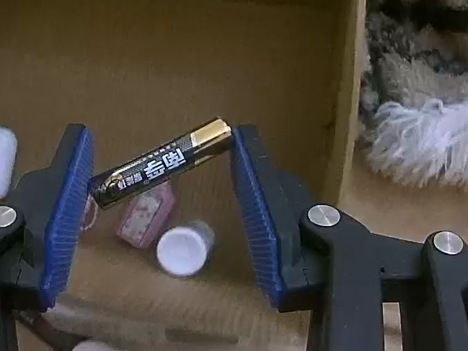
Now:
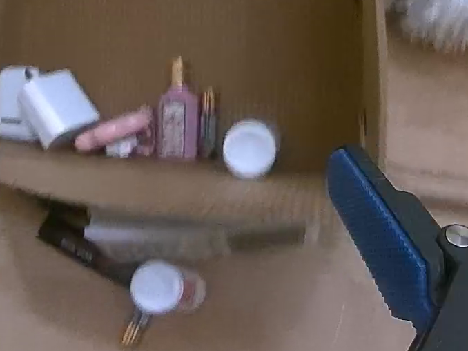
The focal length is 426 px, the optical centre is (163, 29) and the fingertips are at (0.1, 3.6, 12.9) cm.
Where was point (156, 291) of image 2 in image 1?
out of view
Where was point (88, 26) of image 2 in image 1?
[64, 99]
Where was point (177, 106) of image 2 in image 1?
[154, 199]
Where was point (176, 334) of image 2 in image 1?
out of view
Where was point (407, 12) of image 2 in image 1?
[373, 145]
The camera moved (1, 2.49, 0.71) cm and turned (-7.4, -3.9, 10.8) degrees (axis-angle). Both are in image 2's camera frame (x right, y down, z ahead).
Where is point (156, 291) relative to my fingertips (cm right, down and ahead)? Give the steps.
In image 1: out of view, so can't triangulate
Depth ~ 17.8 cm
Right of the camera ~ -0.4 cm
Down from the camera ~ 12.6 cm
From the fingertips = (right, down, depth) - fingertips = (-0.4, 12.6, 17.8) - (0.1, 3.6, 12.9) = (-0.5, 9.0, 4.9) cm
Between the fingers? no
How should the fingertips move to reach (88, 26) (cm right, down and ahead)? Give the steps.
In image 1: (64, 99)
Lens distortion: too large to triangulate
Depth ~ 29.9 cm
Right of the camera = (x - centre x) * depth / focal length = (88 - 163) * 29.9 / 426 = -5.3 cm
Down from the camera = (y - centre y) * depth / focal length = (26 - 29) * 29.9 / 426 = -0.2 cm
From the fingertips = (right, down, depth) - fingertips = (-5.3, -0.2, 29.9) - (0.1, 3.6, 12.9) = (-5.4, -3.8, 17.0) cm
Between the fingers? no
